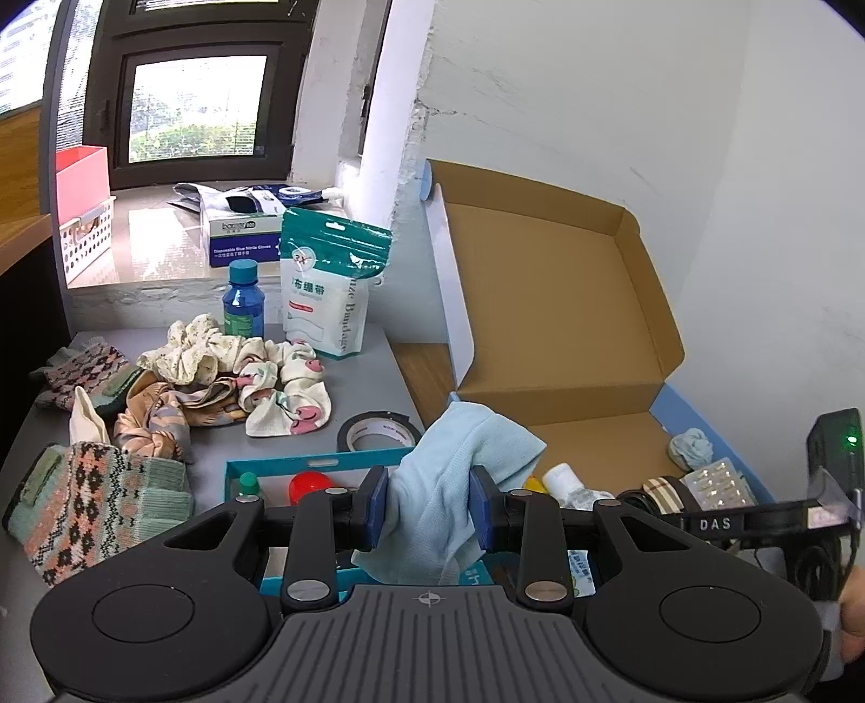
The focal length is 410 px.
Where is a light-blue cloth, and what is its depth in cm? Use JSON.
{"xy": [427, 543], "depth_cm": 13.2}
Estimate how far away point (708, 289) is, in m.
0.617
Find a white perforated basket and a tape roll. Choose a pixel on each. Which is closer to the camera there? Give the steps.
White perforated basket: pixel (94, 243), depth ≈ 41.3 cm
Tape roll: pixel (394, 425), depth ≈ 33.3 cm
Depths: 33.3 < 41.3
Closer: tape roll
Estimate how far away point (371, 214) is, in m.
0.559
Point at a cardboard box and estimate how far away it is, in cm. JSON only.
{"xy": [563, 335], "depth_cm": 44.6}
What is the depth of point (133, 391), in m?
0.272
